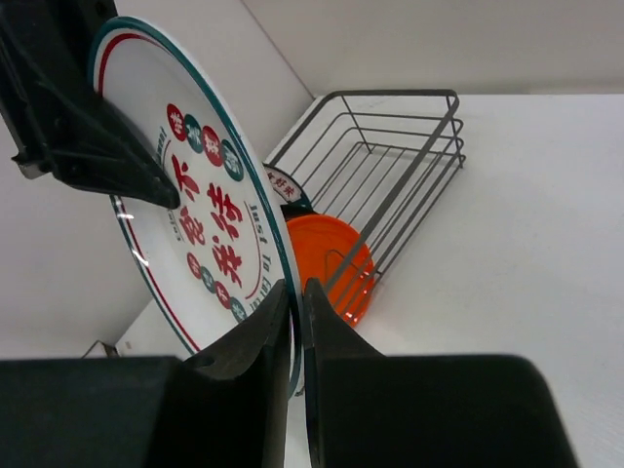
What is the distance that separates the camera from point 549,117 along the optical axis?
481 millimetres

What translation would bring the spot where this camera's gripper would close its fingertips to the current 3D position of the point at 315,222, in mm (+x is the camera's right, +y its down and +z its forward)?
(7, -35, 289)

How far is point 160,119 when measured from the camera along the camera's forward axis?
19.3 cm

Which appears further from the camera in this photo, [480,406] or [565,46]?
[565,46]

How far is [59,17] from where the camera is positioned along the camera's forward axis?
198 millimetres

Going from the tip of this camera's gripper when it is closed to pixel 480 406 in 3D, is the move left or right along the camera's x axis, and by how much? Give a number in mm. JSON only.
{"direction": "right", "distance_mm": 19}

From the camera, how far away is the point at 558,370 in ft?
1.061

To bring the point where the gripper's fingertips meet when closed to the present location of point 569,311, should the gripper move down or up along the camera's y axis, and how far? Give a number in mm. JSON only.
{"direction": "down", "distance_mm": 48}

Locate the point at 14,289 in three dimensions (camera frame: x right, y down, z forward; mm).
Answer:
(-542, 95, 689)

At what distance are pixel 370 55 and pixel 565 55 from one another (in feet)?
1.037

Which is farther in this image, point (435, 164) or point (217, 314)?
point (435, 164)

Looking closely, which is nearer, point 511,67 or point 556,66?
point 556,66

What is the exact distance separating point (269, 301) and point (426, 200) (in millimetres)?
434

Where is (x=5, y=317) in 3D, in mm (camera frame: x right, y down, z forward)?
(-562, 147, 694)

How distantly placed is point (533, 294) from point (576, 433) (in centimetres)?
12.3

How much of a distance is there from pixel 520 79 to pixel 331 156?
32.0 cm

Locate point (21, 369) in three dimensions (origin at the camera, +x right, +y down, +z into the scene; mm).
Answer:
(-26, 12, 33)

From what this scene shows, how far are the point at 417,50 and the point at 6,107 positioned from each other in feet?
1.825

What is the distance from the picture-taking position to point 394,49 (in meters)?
0.627

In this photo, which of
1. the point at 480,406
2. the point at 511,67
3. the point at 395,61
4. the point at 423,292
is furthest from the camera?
the point at 395,61

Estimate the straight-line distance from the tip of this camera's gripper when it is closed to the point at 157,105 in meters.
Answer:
0.116

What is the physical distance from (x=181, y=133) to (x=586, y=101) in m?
0.498

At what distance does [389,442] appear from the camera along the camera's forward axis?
29mm

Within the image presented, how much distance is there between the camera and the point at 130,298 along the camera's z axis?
816mm

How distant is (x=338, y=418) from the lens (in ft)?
0.100

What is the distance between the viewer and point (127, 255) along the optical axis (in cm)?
78.9

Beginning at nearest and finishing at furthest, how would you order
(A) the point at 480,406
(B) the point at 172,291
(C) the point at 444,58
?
(A) the point at 480,406
(B) the point at 172,291
(C) the point at 444,58
